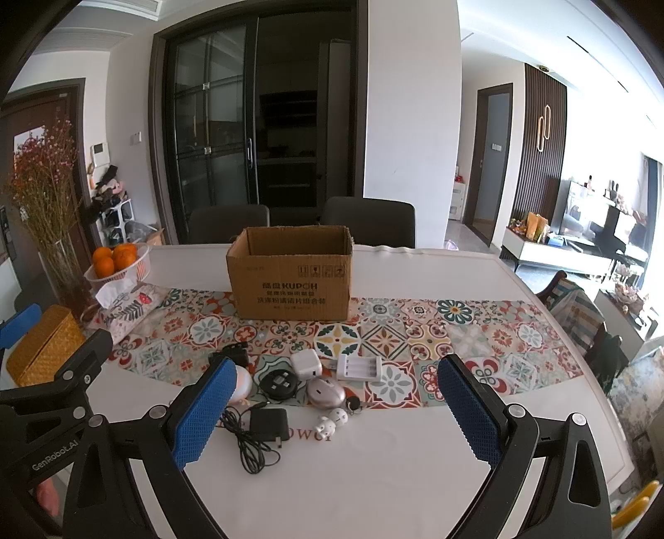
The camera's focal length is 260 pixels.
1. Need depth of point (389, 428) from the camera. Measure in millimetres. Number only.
320
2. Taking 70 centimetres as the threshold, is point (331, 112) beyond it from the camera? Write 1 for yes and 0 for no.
1
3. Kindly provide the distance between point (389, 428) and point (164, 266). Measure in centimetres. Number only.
79.7
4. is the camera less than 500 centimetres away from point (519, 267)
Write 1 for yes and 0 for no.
1
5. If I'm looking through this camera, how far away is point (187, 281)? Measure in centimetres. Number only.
64.0
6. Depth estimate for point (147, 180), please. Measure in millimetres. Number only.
1456
